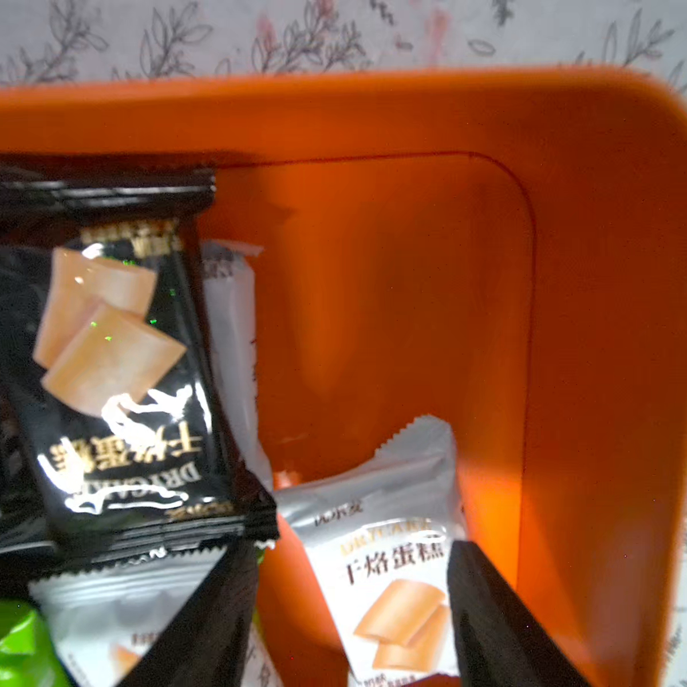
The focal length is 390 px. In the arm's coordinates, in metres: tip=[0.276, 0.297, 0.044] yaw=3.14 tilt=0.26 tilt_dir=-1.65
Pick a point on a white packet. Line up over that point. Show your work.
White packet: pixel (394, 596)
Going straight down, the gripper lands at: (353, 523)
Gap right in the image ≈ 0.012 m
Gap up in the image ≈ -0.022 m
Image right, in the arm's axes = (cos(yaw), sin(yaw)) = (cos(3.14), sin(3.14)) = (-1.000, 0.002)
Image up, in the arm's axes = (-sin(yaw), cos(yaw)) = (-0.002, -1.000)
Move = gap right · image right + gap up · image up = 0.012 · (-1.000, 0.002) + (-0.022) · (-0.002, -1.000) = (-0.012, 0.022) m
New position = tip + move = (0.276, 0.297) + (-0.012, 0.022) = (0.264, 0.319) m
Distance to move = √((-0.012)² + 0.022²) = 0.025 m
Lined up to begin with (within 0.02 m)? 0.025 ≥ 0.02, so no
